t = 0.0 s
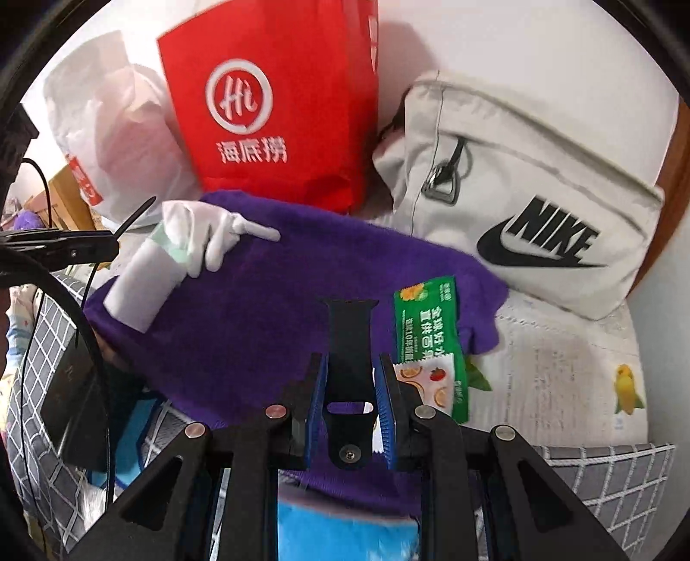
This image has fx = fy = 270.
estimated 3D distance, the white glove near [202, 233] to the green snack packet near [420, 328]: 23.4cm
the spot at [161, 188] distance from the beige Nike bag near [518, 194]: 42.1cm
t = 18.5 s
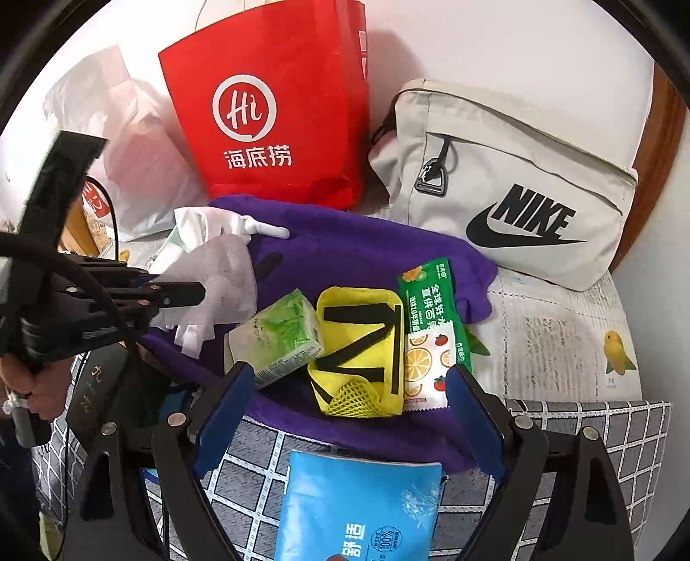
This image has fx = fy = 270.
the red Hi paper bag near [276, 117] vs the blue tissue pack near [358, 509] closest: the blue tissue pack
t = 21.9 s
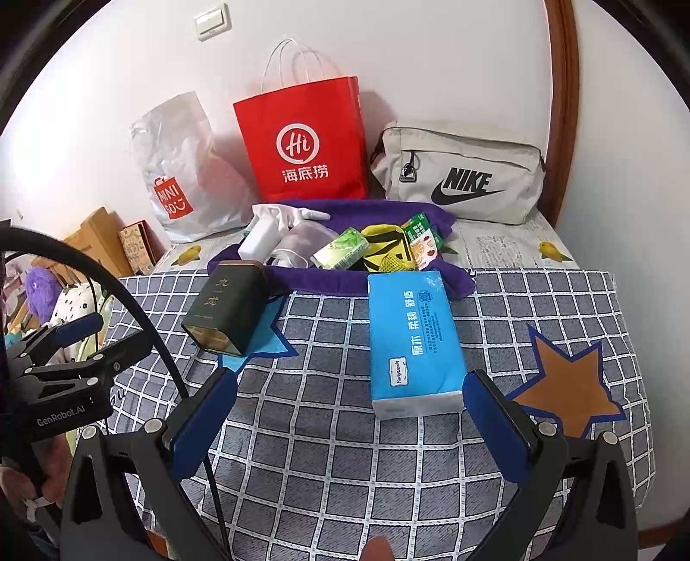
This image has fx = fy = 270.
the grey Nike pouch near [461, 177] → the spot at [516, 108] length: 29.9cm
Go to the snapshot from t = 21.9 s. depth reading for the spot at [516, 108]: 42.3cm
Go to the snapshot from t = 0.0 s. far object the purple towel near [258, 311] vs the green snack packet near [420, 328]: the purple towel
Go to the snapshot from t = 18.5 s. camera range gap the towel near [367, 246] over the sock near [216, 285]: 8.7cm
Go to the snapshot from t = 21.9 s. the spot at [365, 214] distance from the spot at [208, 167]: 33.0cm
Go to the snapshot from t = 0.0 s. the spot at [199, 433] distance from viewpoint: 6.0cm
